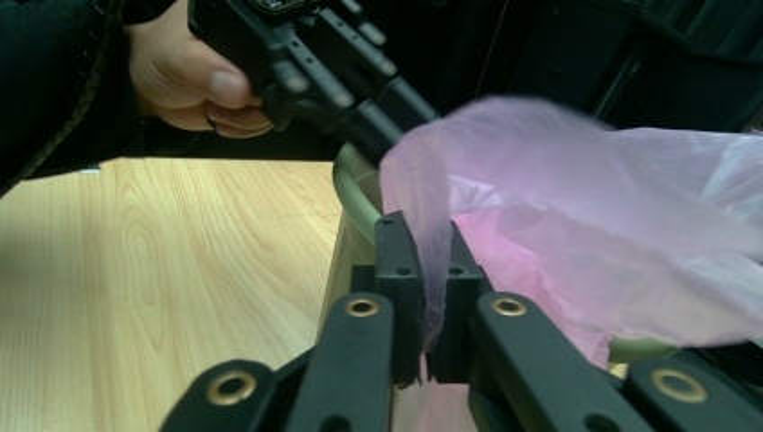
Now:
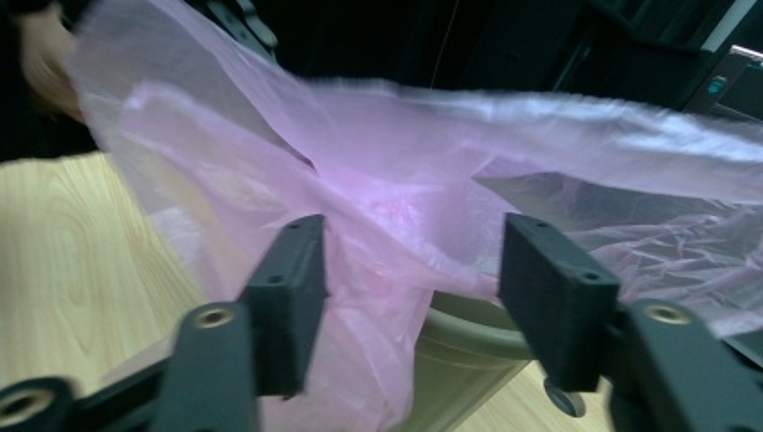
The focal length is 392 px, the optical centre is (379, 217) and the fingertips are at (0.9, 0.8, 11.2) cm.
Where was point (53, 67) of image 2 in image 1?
[162, 68]
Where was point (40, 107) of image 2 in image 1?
[143, 110]
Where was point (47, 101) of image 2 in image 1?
[148, 102]
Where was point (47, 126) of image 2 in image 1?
[142, 126]
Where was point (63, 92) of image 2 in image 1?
[167, 92]
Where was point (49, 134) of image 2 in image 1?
[146, 130]
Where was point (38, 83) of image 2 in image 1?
[143, 84]
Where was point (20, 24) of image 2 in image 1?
[131, 32]
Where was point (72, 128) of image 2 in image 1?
[164, 127]
